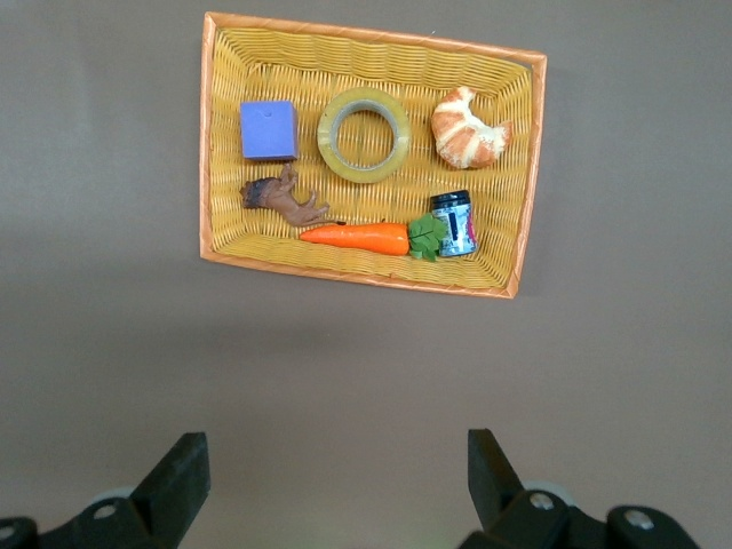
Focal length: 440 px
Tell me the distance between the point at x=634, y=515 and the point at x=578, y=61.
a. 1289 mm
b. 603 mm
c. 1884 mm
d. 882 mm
b
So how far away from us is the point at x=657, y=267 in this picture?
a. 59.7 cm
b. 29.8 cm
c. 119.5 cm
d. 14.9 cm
a
